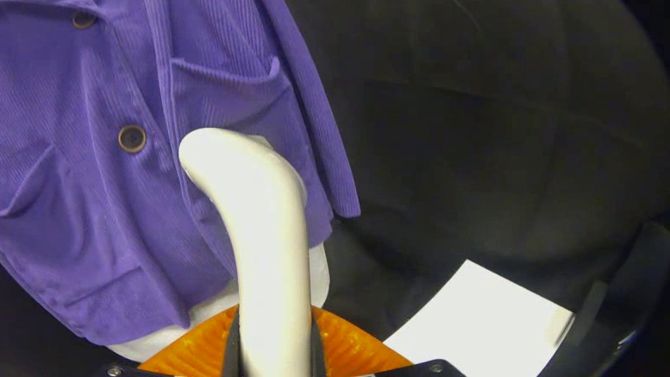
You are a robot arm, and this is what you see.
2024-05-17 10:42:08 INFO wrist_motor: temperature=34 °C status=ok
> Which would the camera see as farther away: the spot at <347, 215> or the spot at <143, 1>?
the spot at <347, 215>
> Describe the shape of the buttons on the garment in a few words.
Round
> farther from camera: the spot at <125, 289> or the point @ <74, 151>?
the spot at <125, 289>
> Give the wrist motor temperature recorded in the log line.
34 °C
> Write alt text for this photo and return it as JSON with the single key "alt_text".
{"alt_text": "A curved white object held in front of a purple corduroy jacket on a dark surface, with a white sheet-like item at the lower right."}
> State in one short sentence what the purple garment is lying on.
The purple garment is lying on a black surface.
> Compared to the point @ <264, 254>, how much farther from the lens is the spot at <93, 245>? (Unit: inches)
2.6 inches
